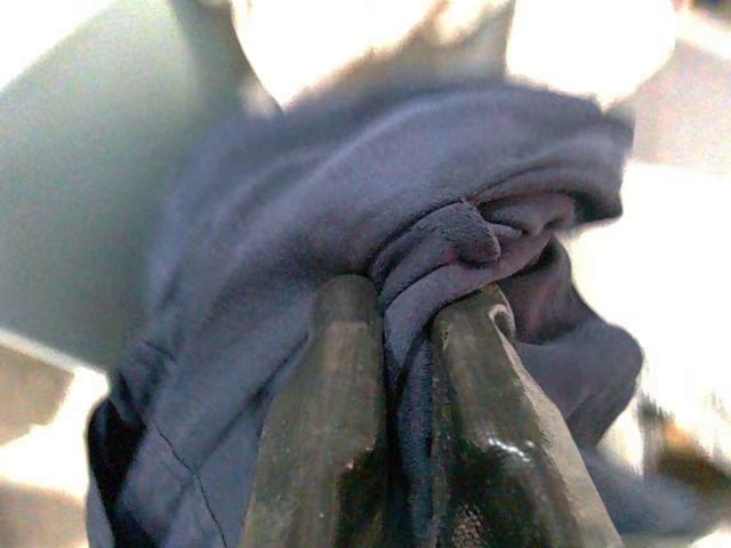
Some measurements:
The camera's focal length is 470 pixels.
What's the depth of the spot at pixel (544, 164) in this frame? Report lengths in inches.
4.0
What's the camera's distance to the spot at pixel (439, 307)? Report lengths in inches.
3.2
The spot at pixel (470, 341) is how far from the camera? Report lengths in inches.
2.8
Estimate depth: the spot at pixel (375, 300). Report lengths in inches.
3.3
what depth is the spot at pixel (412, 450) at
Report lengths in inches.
2.9
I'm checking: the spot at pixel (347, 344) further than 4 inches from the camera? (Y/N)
N
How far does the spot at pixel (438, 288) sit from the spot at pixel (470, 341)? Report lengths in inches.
0.5
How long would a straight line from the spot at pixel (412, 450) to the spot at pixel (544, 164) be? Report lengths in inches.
2.6
